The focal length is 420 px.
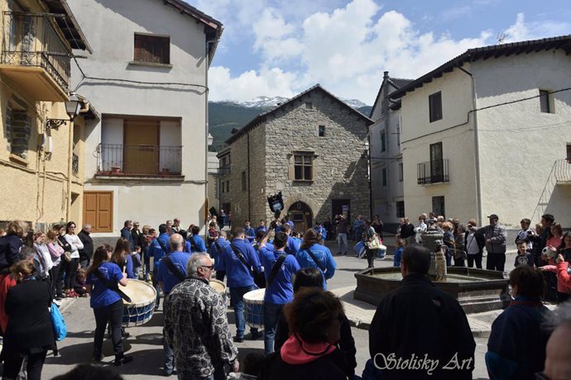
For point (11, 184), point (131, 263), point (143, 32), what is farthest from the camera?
point (143, 32)

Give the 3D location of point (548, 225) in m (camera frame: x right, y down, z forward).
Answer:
(5.15, 0.71, 8.24)

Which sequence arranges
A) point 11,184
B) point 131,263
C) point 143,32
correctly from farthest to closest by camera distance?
point 143,32 > point 11,184 > point 131,263

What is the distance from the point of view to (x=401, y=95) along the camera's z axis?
25078mm

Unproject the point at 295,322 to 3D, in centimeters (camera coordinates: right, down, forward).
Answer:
(6, 73, 230)

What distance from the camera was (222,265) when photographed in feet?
26.0

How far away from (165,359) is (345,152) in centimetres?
2489

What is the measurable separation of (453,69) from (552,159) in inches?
254

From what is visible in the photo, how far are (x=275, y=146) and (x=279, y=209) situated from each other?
24.9ft

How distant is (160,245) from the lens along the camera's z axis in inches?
356

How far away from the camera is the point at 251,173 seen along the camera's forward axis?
29.9 meters

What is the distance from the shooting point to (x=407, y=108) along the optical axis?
80.5ft

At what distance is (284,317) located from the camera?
127 inches

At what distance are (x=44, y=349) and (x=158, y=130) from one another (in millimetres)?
12983

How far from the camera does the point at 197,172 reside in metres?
16.1

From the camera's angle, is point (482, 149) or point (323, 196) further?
point (323, 196)

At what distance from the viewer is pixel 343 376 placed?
2.21 metres

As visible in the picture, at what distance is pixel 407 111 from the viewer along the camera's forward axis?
2450 cm

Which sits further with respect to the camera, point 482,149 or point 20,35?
point 482,149

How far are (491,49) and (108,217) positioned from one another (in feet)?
58.8

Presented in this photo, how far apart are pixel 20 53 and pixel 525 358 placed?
1051 cm

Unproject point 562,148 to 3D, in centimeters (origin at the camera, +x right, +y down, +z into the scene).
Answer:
(1354, -204, 2056)

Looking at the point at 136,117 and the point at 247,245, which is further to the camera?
the point at 136,117
